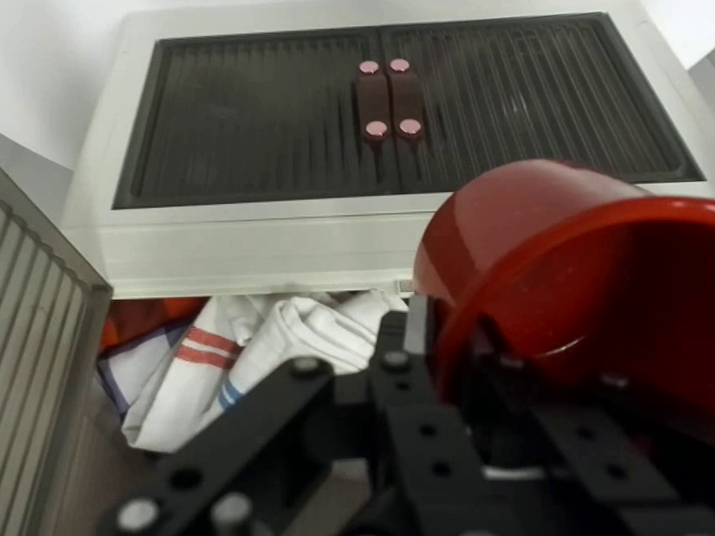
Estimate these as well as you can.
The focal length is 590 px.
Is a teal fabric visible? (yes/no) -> no
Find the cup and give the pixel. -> (530, 213)
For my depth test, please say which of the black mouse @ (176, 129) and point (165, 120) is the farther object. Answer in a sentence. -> I don't see any black mouse in this image.
